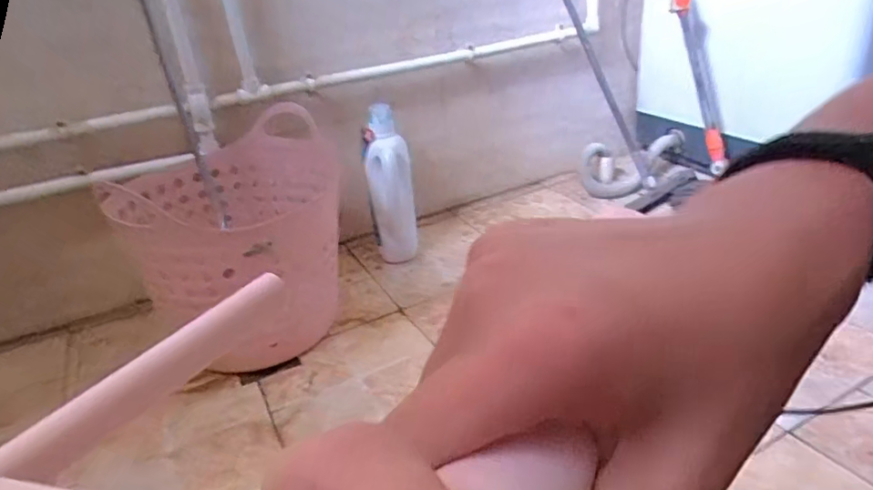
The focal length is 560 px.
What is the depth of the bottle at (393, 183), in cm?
125.5
